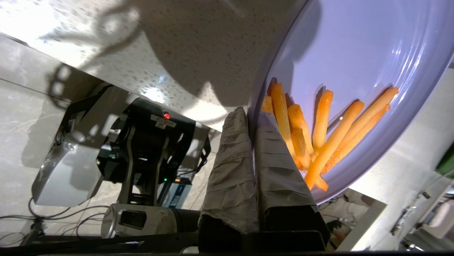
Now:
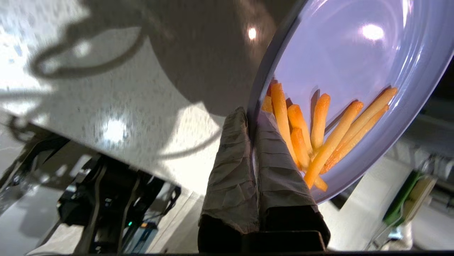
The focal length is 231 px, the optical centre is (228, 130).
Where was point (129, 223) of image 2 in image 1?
[165, 179]
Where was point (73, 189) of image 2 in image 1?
[109, 148]
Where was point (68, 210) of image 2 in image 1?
[111, 169]
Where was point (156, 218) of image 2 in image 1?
[189, 174]
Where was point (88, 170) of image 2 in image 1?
[119, 130]
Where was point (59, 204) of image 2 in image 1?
[98, 161]
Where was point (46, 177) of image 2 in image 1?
[82, 136]
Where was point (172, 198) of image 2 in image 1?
[203, 155]
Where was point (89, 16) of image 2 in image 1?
out of view
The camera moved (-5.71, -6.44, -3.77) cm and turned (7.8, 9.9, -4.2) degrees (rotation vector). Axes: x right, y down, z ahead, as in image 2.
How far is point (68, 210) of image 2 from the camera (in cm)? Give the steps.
Same point in image 1: (111, 169)
Lens distortion: small
Without the rotation = (111, 169) rotated by (-7.8, -9.9, 4.2) degrees = (46, 197)
Shift in x = 46 - 68 = -22 px
Pixels from centre = 46 - 228 = -182 px
Depth = (focal length * move right - pixels from centre * move ahead) / shift = (231 * (-5.71) - (-182) * (-3.77)) / (-22) = (-1319.01 - 686.14) / (-22) = -2005.15 / (-22) = 91.1 cm
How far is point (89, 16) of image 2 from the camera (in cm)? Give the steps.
Same point in image 1: out of view, so can't triangulate
Estimated depth ≈ 12.9 cm
